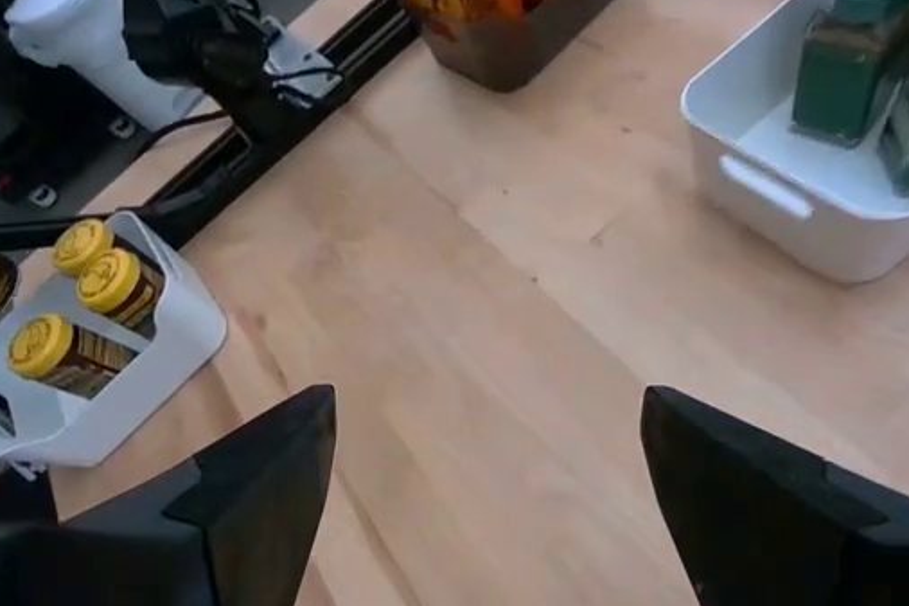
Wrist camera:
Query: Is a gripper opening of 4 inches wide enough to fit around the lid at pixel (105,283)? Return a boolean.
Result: true
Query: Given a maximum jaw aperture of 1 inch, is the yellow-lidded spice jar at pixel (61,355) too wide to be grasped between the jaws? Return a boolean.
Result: true
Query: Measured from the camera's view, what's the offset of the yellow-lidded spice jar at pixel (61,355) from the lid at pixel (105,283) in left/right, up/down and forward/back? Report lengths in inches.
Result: 1.0 inches left, 2.1 inches down and 0.4 inches back
